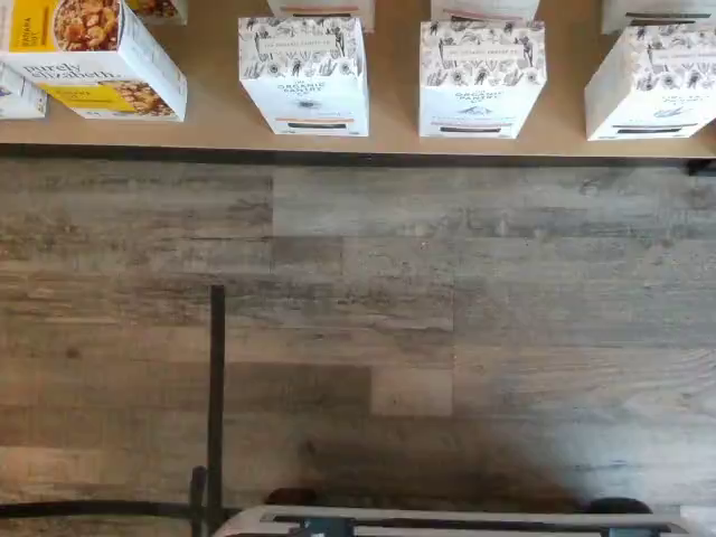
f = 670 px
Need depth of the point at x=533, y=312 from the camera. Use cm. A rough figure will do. 88
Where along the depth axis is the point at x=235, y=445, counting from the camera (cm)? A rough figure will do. 89
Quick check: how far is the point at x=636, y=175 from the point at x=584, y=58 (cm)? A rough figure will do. 17
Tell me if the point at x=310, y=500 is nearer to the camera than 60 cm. nope
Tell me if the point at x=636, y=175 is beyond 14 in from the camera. yep
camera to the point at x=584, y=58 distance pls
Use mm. 841
